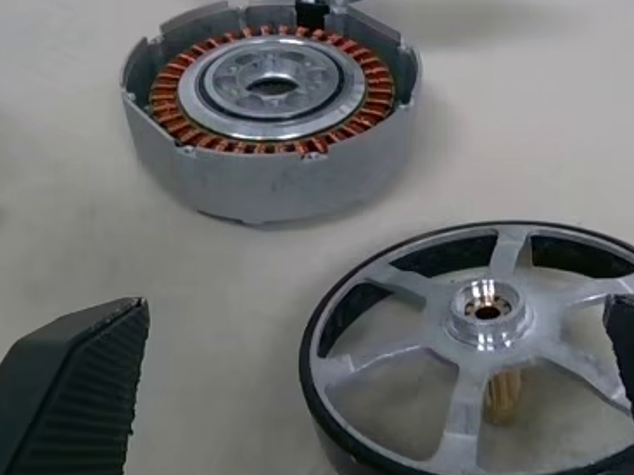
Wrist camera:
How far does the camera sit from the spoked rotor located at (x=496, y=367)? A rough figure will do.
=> 13 centimetres from the camera.
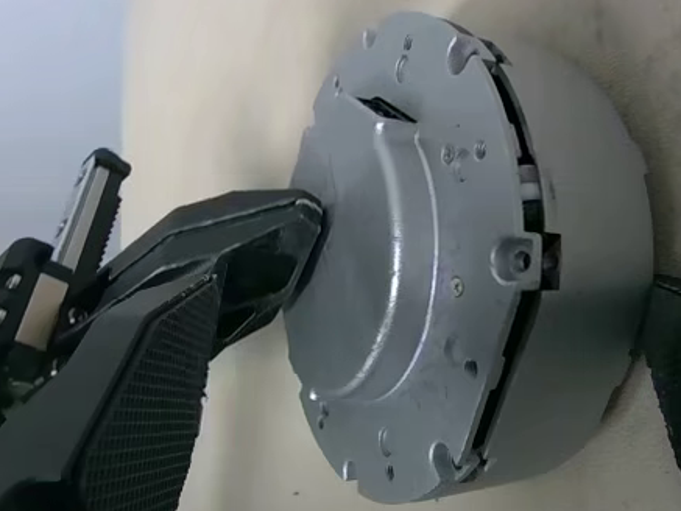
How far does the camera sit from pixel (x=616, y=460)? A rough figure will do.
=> 11 centimetres from the camera.
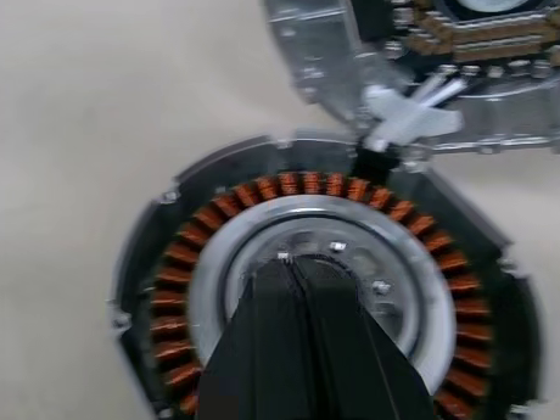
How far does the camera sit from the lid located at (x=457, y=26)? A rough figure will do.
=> 12 centimetres from the camera.
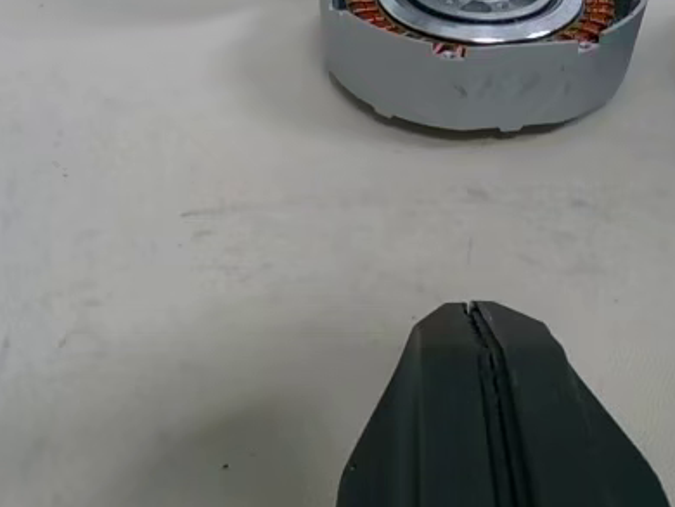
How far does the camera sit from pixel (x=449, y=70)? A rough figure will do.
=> 17 centimetres from the camera.
